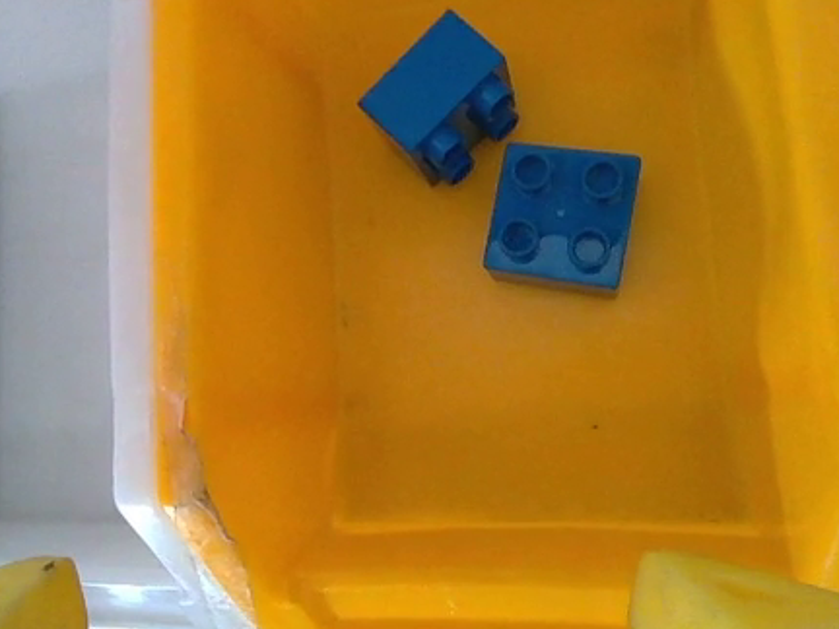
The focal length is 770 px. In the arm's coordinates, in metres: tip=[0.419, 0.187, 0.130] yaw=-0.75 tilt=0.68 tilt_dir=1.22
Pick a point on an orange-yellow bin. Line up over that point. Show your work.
Orange-yellow bin: at (422, 451)
Going straight down, the gripper lands at: (482, 508)
Offset right in the image ≈ -0.015 m
Offset up in the image ≈ 0.015 m
Image right, in the arm's axes = (cos(yaw), sin(yaw)) = (cos(-0.75), sin(-0.75)) = (0.732, -0.682)
Image up, in the arm's axes = (-sin(yaw), cos(yaw)) = (0.682, 0.732)
Move = offset right · image right + offset up · image up = -0.015 · (0.732, -0.682) + 0.015 · (0.682, 0.732) = (-0.001, 0.021) m
Target = tip + move = (0.419, 0.187) + (-0.001, 0.021) = (0.418, 0.208) m
Length of the move = √((-0.001)² + 0.021²) = 0.021 m
Lined up already (within 0.02 m)? 0.021 ≥ 0.02, so no
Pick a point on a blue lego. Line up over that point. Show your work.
Blue lego: at (443, 99)
Going straight down, the gripper lands at: (482, 508)
Offset right in the image ≈ 0.001 m
Offset up in the image ≈ 0.096 m
Image right, in the arm's axes = (cos(yaw), sin(yaw)) = (cos(-0.75), sin(-0.75)) = (0.732, -0.682)
Image up, in the arm's axes = (-sin(yaw), cos(yaw)) = (0.682, 0.732)
Move = offset right · image right + offset up · image up = 0.001 · (0.732, -0.682) + 0.096 · (0.682, 0.732) = (0.066, 0.070) m
Target = tip + move = (0.419, 0.187) + (0.066, 0.070) = (0.485, 0.257) m
Length of the move = √(0.066² + 0.070²) = 0.096 m
Lined up already (within 0.02 m)? 0.096 ≥ 0.02, so no
